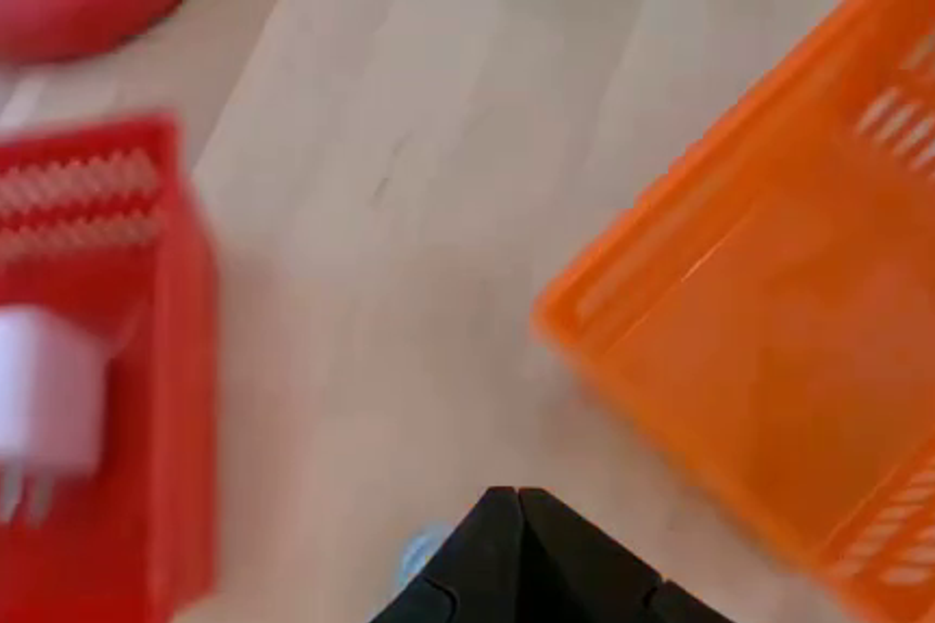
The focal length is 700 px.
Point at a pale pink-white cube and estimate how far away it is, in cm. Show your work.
Pixel: (24, 391)
Edges: (22, 476), (40, 307)
Apparent span = sqrt((40 - 22)**2 + (476 - 307)**2) = 170 px
Physical span ~ 5.0 cm
Depth = focal length * physical span / apparent span = 700 * 5.0 / 170 = 20.6 cm
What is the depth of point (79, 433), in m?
0.22
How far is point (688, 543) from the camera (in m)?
0.21
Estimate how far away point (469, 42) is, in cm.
26.8
